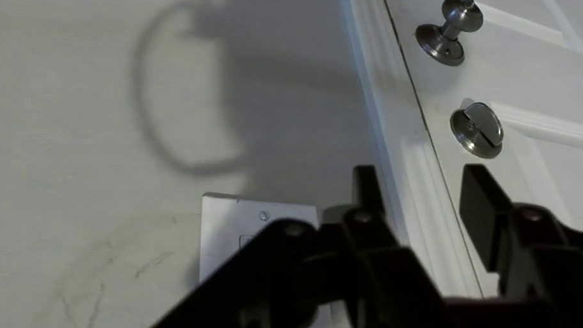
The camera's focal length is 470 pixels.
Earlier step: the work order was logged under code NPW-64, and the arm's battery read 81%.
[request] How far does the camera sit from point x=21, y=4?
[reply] roughly 34.9 centimetres
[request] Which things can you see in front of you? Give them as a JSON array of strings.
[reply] ["wall", "door", "door frame", "door knob", "deadbolt", "wall plate", "gripper", "shadow"]
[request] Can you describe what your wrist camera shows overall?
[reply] My dark gripper is in front of a pale wall and a white door with metal hardware on it. A white plate is mounted on the wall near the door frame, partly hidden by the gripper. A soft shadow with a curved loop falls across the wall.
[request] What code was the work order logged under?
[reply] The work order was logged under code NPW-64.
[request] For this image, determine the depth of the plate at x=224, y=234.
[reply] roughly 29.9 centimetres
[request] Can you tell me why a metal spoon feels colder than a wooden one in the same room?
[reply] Metal conducts heat away from your hand faster than wood does, so it feels colder.
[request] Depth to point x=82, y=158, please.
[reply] roughly 29.8 centimetres
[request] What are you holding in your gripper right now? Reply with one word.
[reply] Nothing
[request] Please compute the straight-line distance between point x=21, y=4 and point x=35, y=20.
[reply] roughly 1.7 centimetres
